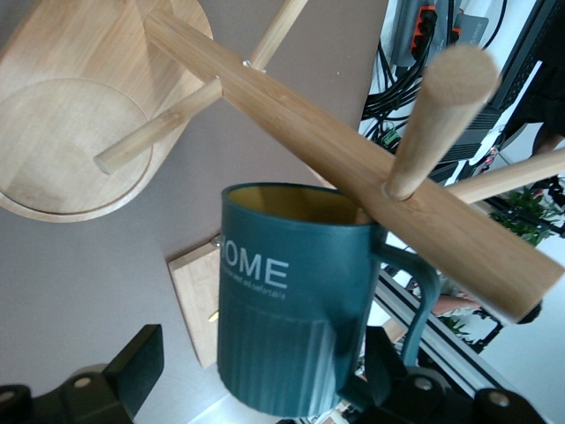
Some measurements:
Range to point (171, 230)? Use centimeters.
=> 40.4 centimeters
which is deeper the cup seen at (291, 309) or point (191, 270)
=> point (191, 270)
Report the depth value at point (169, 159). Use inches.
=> 13.5 inches
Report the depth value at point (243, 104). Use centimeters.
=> 18.4 centimeters
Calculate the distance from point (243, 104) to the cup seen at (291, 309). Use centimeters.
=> 11.0 centimeters
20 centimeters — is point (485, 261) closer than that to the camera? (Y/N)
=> Y
